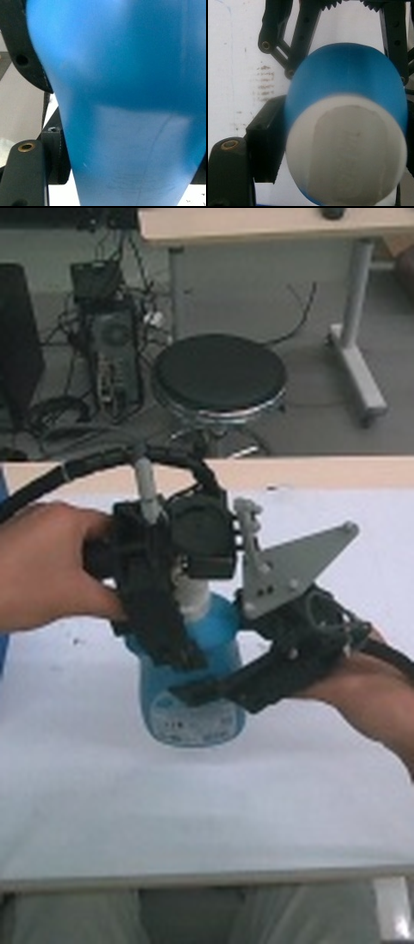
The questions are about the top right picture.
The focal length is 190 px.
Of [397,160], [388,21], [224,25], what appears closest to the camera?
[397,160]

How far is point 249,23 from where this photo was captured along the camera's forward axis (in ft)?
1.080

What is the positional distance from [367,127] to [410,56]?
0.068 m

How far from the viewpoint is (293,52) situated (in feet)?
0.383

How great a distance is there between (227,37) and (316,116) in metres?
0.333

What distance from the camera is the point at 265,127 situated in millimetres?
74

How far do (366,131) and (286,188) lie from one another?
0.325 meters

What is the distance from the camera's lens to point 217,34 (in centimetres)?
34.0

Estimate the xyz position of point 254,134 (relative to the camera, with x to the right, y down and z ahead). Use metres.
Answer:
(-0.022, 0.012, 0.074)

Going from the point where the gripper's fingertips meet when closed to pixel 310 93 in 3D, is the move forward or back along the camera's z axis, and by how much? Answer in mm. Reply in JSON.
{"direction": "back", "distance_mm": 39}

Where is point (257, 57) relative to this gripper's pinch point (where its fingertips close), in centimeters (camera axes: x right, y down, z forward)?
(-10.9, -8.8, 21.9)

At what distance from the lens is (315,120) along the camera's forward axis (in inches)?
2.63

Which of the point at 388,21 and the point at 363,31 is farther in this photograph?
the point at 363,31

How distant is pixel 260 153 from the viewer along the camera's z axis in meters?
0.077

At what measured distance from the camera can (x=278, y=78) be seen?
0.330 metres

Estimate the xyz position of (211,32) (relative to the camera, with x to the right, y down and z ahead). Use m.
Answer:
(-0.179, -0.126, 0.341)

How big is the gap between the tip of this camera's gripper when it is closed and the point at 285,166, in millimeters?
261

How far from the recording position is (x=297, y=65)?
121 mm

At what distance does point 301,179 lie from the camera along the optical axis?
0.234ft

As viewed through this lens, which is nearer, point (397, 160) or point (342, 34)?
point (397, 160)

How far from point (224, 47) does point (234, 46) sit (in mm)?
20

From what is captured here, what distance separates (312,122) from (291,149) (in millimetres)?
14

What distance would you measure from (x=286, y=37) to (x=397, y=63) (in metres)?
0.265

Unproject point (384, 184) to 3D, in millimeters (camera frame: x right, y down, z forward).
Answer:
(27, 31, 68)

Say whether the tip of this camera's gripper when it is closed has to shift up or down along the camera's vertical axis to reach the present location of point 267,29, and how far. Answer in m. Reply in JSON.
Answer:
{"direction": "up", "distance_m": 0.050}

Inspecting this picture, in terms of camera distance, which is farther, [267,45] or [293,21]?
[293,21]

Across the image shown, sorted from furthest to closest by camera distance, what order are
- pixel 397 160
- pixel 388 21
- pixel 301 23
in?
pixel 301 23 → pixel 388 21 → pixel 397 160
